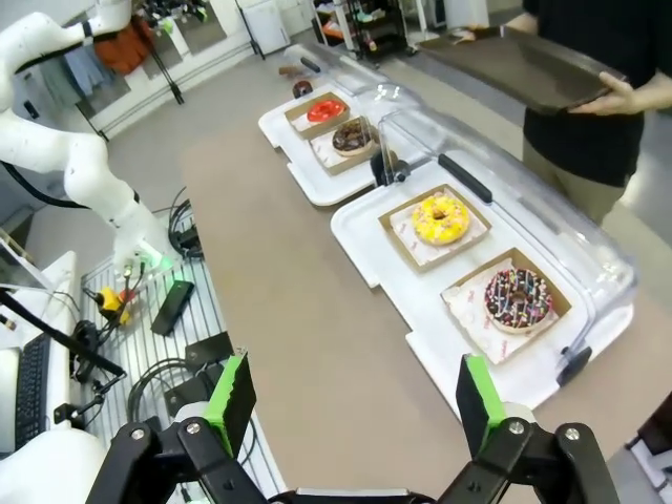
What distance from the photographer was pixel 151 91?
3.67 metres

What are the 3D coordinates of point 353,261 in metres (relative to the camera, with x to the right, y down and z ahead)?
(0.026, 0.001, 0.619)

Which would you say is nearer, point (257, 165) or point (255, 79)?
point (257, 165)

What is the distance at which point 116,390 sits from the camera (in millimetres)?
782

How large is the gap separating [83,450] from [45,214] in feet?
13.56

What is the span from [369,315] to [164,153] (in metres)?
3.07

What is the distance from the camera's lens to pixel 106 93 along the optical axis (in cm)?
339.6

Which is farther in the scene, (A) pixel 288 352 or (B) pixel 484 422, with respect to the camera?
(A) pixel 288 352

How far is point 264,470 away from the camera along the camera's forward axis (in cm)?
60.3

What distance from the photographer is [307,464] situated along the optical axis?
457 millimetres

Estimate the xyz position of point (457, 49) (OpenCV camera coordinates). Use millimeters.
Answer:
(256, -450, 699)

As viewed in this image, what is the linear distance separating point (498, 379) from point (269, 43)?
4260 millimetres

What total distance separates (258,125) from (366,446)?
879mm

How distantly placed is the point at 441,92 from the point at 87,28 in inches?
90.95

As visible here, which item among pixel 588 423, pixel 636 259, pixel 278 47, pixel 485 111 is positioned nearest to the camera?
pixel 588 423

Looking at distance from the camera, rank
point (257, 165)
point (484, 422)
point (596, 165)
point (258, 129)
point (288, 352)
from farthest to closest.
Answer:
point (258, 129)
point (257, 165)
point (596, 165)
point (288, 352)
point (484, 422)

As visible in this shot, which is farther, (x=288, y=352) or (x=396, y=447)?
(x=288, y=352)

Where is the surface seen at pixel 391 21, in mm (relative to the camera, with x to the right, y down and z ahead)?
(463, -2059, 2809)

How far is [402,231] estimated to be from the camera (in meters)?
0.64

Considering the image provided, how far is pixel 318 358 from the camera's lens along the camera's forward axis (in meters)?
0.55

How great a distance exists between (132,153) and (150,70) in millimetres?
1080

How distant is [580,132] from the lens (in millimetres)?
662

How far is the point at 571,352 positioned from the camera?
1.262ft
